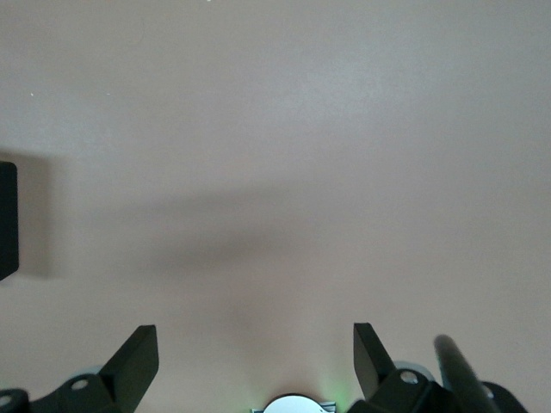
How far back from the lens is the spot at (311, 29)?
(a) 97.5 centimetres
(b) 56.2 centimetres
b
How far back from the lens is the spot at (188, 50)?
(a) 15.8 centimetres
(b) 110.3 centimetres
(c) 30.2 centimetres
(d) 57.7 centimetres
d
How far back from the lens is the spot at (467, 108)?
(a) 112.9 centimetres
(b) 29.8 centimetres
(c) 58.0 centimetres
c
How far back from the lens is the spot at (173, 292)?
(a) 341.5 centimetres
(b) 116.3 centimetres
(c) 67.9 centimetres
(d) 199.3 centimetres
c
